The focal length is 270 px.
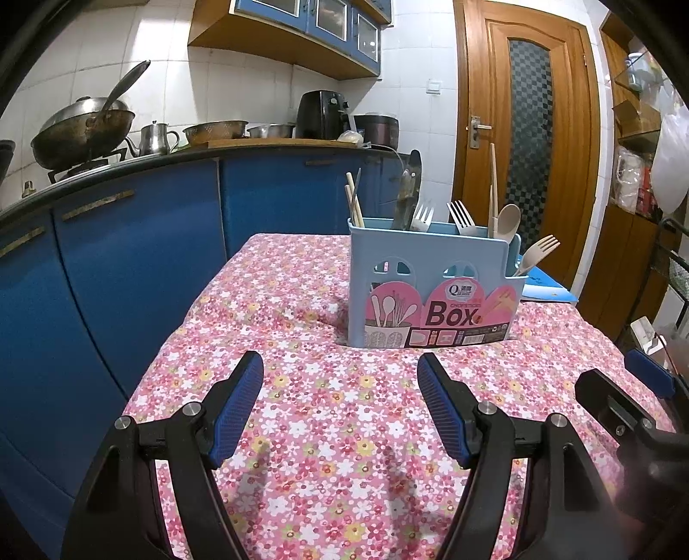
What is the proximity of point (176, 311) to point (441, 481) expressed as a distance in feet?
1.91

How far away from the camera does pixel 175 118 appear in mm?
702

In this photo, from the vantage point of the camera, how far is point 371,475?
0.443 feet

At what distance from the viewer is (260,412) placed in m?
0.17

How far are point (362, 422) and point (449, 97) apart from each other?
163.6 centimetres

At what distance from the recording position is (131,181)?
33.6cm

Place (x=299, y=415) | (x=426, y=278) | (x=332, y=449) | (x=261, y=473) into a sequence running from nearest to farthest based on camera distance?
1. (x=261, y=473)
2. (x=332, y=449)
3. (x=299, y=415)
4. (x=426, y=278)

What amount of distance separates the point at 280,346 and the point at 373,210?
1084 mm

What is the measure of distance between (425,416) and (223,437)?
0.15 metres

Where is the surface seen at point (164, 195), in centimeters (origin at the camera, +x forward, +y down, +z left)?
(40.9, -18.0, 35.0)

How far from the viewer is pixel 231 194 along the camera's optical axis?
55.5 cm

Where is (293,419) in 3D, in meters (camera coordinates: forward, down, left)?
(0.172, 0.095, 0.036)

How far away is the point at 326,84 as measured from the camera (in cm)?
131.0

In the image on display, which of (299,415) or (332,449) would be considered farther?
(299,415)

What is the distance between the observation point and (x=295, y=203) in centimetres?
75.3

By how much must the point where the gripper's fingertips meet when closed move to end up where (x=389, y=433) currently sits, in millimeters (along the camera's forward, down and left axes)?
(33, 67, -32)

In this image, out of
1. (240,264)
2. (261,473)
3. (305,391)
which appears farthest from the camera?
(240,264)

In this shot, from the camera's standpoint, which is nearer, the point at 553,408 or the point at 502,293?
the point at 553,408

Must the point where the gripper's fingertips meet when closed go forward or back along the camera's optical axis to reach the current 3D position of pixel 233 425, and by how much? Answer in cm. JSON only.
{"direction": "back", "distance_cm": 5.5}

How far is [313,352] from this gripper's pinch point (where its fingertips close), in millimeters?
116

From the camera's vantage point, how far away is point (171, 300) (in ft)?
1.61

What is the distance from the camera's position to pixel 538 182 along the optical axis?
1.05 m

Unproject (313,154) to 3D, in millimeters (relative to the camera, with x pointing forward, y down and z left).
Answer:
(748, -416, 93)

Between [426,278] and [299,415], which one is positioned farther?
[426,278]

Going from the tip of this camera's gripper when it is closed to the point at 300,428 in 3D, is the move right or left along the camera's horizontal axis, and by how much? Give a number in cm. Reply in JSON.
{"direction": "left", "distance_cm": 3.0}

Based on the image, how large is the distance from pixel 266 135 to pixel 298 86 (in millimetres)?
562

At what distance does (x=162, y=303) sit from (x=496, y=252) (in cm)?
59.1
